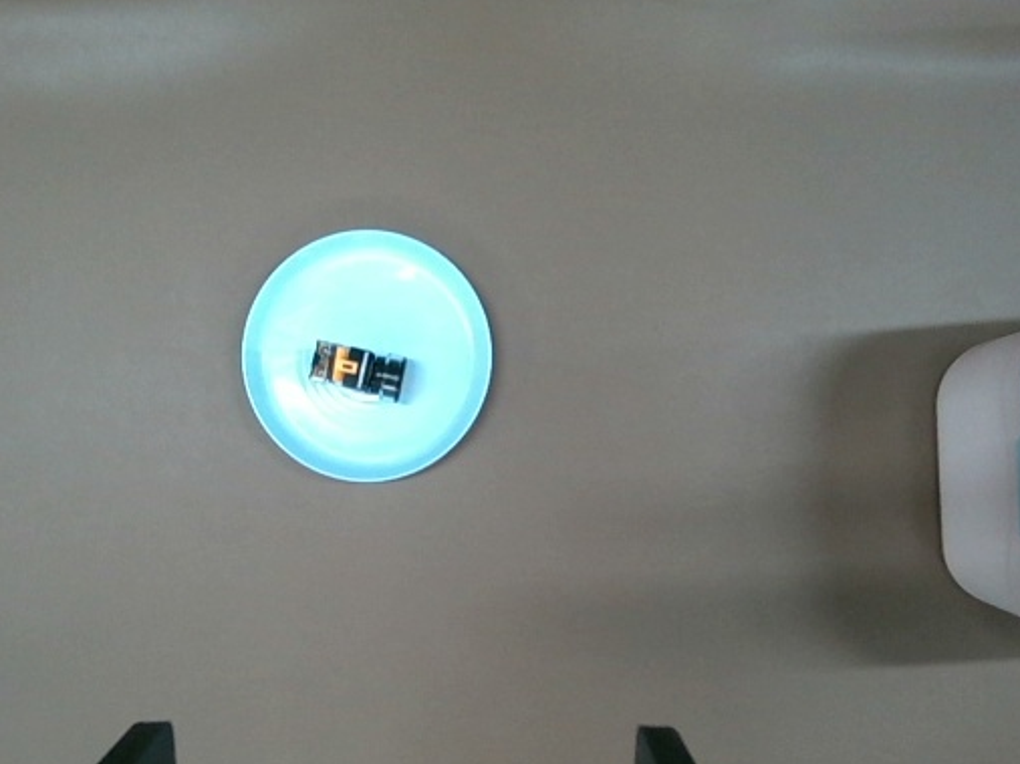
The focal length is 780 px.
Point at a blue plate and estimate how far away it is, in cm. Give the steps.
Location: (377, 293)
Endpoints: (366, 230), (366, 480)
Size in pixels = 480 - 230 = 250 px
Real size ~ 18.5 cm
Distance = focal length * real size / size in pixels = 780 * 18.5 / 250 = 57.7 cm
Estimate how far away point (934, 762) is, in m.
0.60
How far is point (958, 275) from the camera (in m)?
0.59
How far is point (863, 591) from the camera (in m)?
0.60
